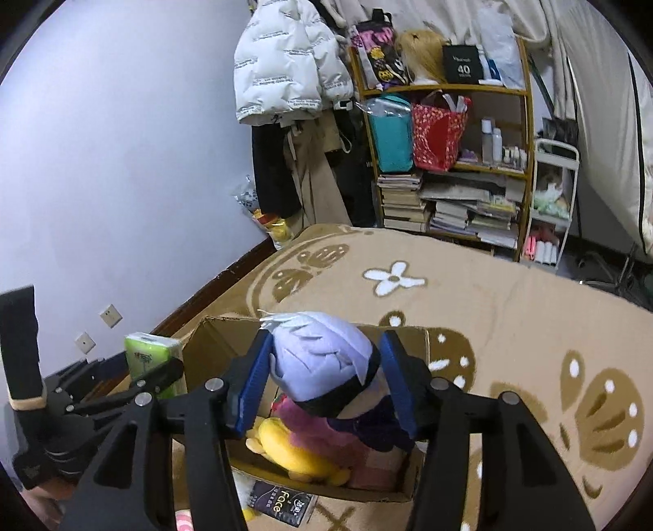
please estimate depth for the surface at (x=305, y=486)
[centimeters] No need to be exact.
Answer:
14 cm
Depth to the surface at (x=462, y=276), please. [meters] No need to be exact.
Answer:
0.39 m
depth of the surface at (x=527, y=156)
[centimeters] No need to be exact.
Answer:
66 cm
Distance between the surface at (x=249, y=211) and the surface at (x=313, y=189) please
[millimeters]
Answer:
329 mm
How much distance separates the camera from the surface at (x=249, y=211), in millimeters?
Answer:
1169 mm
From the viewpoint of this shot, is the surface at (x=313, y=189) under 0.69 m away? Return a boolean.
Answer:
False
